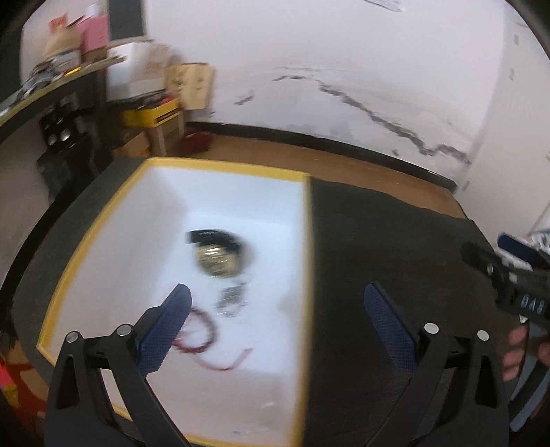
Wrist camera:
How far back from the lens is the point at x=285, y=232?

13.5 inches.

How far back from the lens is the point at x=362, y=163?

59.9 inches.

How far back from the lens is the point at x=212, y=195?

12.7 inches.

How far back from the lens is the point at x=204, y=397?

6.6 inches.

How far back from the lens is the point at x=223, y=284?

10.7 inches.

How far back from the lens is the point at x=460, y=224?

17.8 inches.

